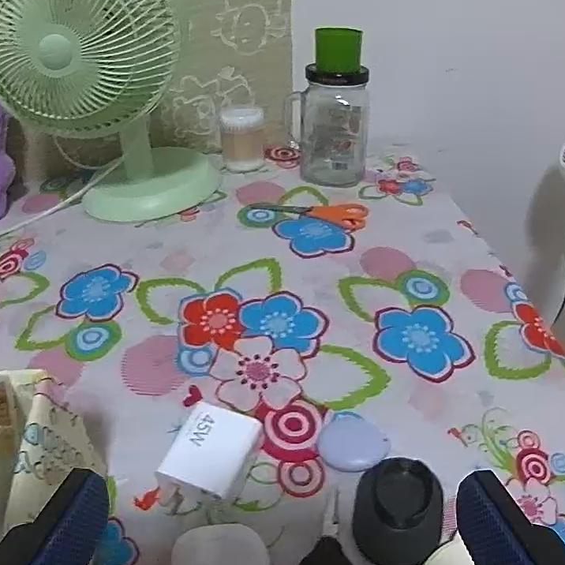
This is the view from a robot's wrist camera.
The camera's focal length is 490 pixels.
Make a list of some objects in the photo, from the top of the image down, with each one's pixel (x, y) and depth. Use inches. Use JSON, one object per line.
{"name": "glass jar", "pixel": [327, 121], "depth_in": 19.8}
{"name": "orange scissors", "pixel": [350, 217], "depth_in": 19.7}
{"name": "light purple oval object", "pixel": [349, 442], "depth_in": 11.7}
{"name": "white power adapter", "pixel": [211, 458], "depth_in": 10.7}

